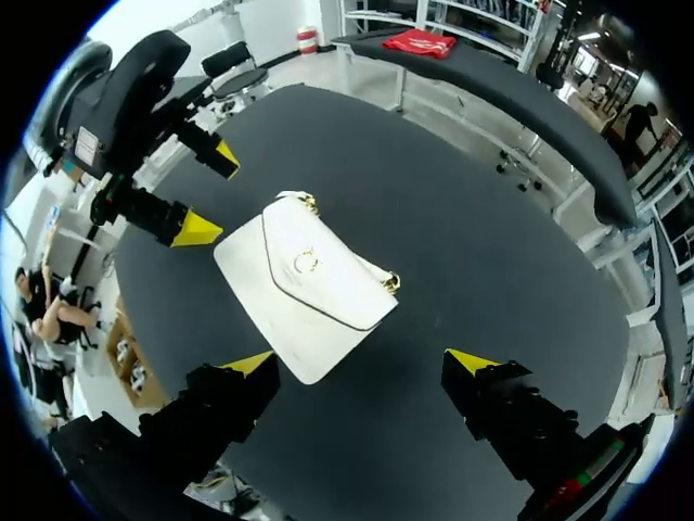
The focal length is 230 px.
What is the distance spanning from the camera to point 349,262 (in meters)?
0.244

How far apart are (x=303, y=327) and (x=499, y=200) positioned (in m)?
0.376

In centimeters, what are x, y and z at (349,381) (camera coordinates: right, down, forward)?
(-1.2, 13.5, 25.5)

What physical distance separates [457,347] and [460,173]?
0.296 m

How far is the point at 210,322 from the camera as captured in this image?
0.278 metres

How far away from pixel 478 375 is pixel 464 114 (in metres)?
2.318

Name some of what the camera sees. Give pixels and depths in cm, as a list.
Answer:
- bag [308,282]: 23.2 cm

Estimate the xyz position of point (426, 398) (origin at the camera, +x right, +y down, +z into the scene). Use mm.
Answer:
(83, 160, 244)

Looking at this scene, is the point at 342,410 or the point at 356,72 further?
the point at 356,72

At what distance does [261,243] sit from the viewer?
0.818 ft

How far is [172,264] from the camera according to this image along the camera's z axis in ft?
1.019

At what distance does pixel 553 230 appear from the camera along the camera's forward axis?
12.73 inches

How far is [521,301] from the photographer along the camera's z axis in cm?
28.2

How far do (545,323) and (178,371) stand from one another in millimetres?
586

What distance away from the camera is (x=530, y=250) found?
309mm

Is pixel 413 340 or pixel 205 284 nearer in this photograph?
pixel 413 340

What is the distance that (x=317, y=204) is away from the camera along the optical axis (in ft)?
1.108

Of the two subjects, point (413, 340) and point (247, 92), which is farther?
point (247, 92)
